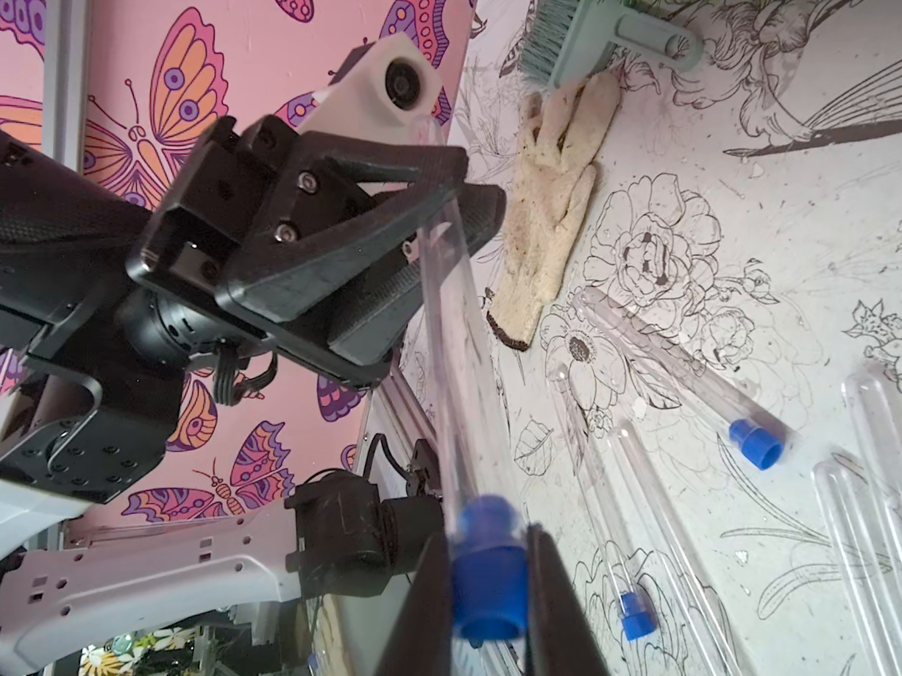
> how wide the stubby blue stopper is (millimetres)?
12 millimetres
